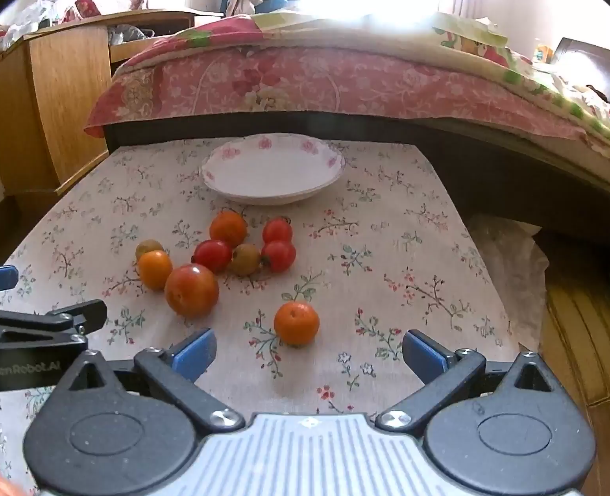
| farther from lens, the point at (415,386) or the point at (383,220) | point at (383,220) |
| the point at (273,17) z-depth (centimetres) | 38.9 |
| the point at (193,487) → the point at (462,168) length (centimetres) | 56.9 |
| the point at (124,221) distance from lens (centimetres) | 31.4 |
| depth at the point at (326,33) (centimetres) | 38.0 |
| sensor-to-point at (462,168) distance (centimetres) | 47.3 |
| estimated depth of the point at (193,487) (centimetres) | 3.3 |
